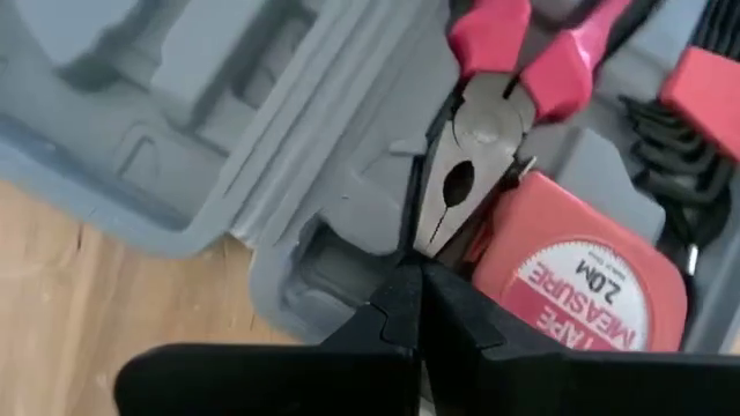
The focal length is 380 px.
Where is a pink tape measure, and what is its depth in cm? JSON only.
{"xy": [569, 270], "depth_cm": 9.9}
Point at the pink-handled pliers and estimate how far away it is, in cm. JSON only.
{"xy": [487, 128], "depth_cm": 10.2}
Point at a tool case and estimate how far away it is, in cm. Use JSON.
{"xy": [212, 119], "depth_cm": 9.8}
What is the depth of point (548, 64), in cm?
10.3
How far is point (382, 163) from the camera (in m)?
0.10
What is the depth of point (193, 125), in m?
0.10
